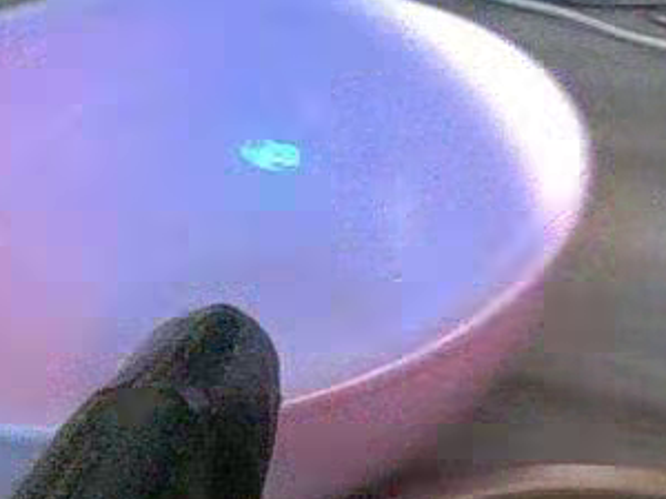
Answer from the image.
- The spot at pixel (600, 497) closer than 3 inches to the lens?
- No
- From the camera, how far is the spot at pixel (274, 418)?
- Roughly 99 millimetres
